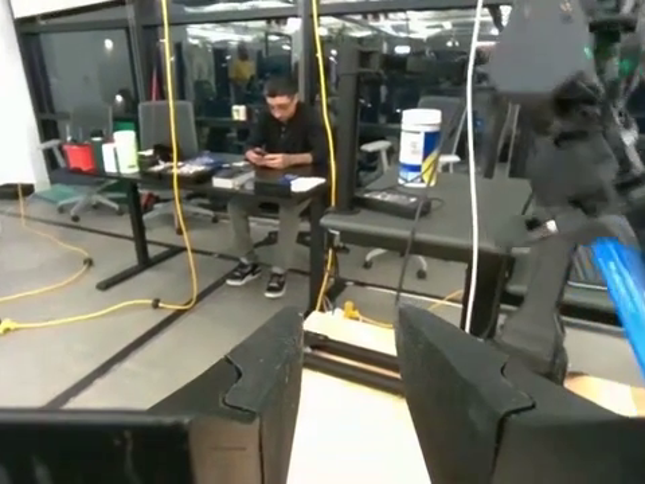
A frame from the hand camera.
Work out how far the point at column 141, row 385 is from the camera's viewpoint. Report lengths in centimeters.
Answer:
199.1 cm
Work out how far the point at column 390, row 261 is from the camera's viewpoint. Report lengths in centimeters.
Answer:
327.3 cm
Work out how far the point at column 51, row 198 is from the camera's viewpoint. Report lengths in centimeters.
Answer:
448.0 cm
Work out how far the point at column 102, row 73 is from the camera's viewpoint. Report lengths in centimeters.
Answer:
400.2 cm
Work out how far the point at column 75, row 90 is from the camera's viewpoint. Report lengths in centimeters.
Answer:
417.8 cm
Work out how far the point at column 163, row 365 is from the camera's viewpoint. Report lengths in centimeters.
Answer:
213.3 cm
